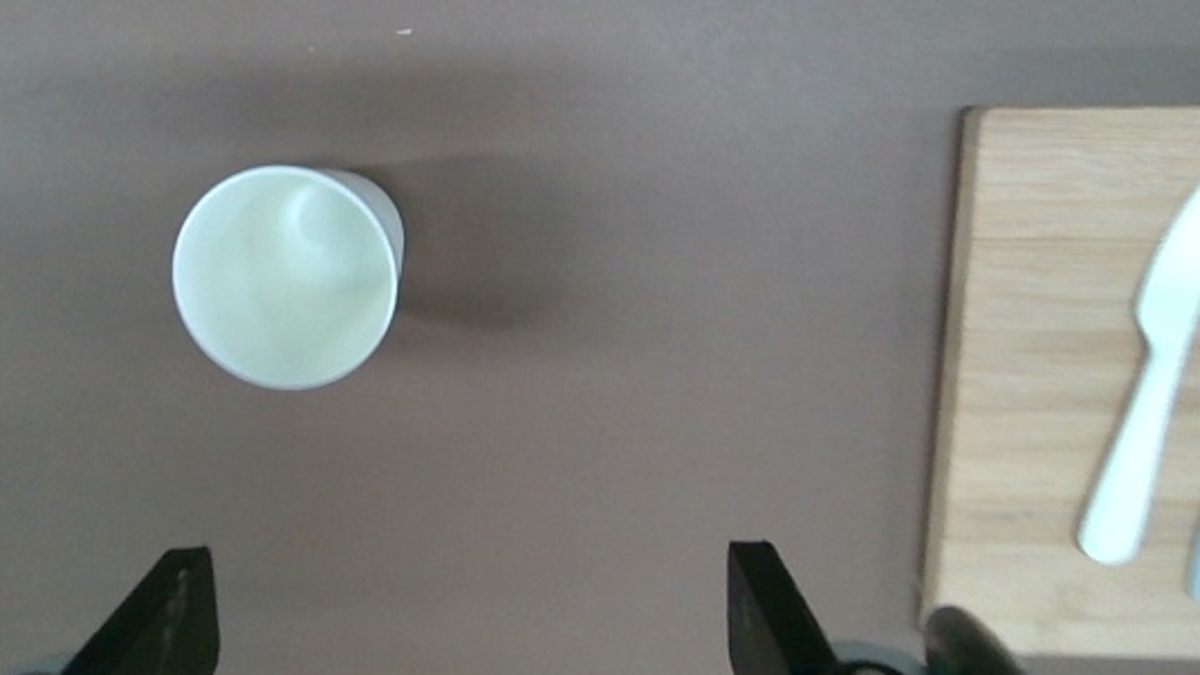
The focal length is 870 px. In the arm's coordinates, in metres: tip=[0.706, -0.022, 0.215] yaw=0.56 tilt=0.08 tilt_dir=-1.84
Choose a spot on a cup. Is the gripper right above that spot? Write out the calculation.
Cup: pixel (290, 250)
Spot straight below the gripper: (527, 297)
Offset right in the picture ≈ -0.100 m
Offset up in the picture ≈ 0.021 m
Picture right, in the arm's axes = (cos(yaw), sin(yaw)) = (cos(0.56), sin(0.56)) = (0.847, 0.531)
Picture up, in the arm's axes = (-sin(yaw), cos(yaw)) = (-0.531, 0.847)
Move = offset right * picture right + offset up * picture up = -0.100 * (0.847, 0.531) + 0.021 * (-0.531, 0.847) = (-0.096, -0.035) m
Target = tip + move = (0.706, -0.022) + (-0.096, -0.035) = (0.610, -0.057) m
Distance to move = sqrt((-0.096)^2 + (-0.035)^2) = 0.102 m
Lined up (within 0.02 m)? 0.102 >= 0.02, so no
